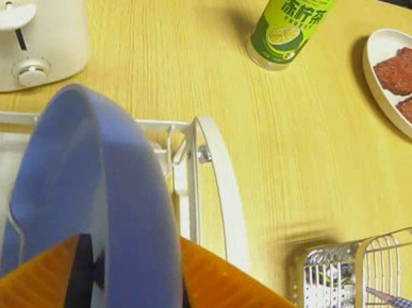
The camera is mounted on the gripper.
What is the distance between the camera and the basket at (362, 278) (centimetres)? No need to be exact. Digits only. 21
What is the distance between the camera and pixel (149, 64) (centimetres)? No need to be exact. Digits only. 34
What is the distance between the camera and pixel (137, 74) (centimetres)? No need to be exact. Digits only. 33
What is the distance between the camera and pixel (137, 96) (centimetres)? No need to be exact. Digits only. 32
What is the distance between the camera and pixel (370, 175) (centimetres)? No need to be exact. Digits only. 36
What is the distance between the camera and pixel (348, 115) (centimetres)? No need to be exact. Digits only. 38
